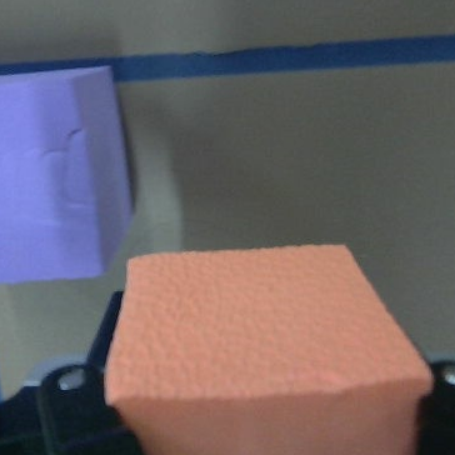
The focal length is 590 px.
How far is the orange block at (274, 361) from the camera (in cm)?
10.7
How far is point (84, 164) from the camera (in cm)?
17.5
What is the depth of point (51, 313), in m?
0.251
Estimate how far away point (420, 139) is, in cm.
22.8
